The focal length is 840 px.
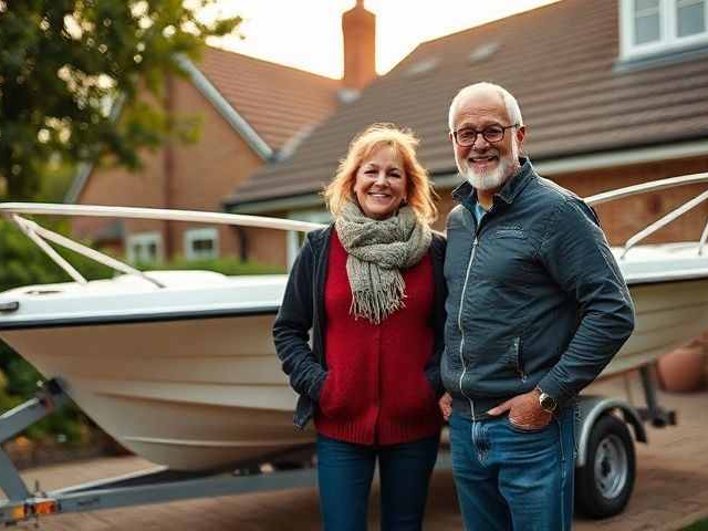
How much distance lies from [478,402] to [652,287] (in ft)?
8.52

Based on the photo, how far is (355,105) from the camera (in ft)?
46.8

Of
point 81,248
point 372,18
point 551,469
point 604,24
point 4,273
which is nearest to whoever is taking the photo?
point 551,469

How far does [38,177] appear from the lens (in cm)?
1088

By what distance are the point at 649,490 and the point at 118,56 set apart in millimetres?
7489

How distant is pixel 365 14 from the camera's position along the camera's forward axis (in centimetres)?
1699

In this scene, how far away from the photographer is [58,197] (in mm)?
36321

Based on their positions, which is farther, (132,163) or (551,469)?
(132,163)

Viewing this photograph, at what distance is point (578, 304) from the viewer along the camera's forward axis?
2430mm

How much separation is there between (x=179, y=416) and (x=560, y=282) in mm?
2278

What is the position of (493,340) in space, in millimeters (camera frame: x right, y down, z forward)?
(404, 216, 2430)

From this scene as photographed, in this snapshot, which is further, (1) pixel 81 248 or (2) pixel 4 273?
(2) pixel 4 273

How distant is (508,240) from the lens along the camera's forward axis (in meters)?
2.43

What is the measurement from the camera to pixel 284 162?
13865mm

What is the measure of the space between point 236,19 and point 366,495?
8905mm

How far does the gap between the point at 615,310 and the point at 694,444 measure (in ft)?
15.0

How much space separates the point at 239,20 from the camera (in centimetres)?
1067

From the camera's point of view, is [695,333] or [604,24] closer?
[695,333]

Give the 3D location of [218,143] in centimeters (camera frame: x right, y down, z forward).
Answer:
(-252, -228, 1563)

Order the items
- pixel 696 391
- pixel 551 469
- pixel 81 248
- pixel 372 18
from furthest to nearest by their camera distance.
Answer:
pixel 372 18, pixel 696 391, pixel 81 248, pixel 551 469

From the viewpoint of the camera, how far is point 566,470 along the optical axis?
2.45 metres

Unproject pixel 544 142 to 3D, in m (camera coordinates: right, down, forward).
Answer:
(2.16, -1.40, 9.54)

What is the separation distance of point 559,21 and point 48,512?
9821 millimetres
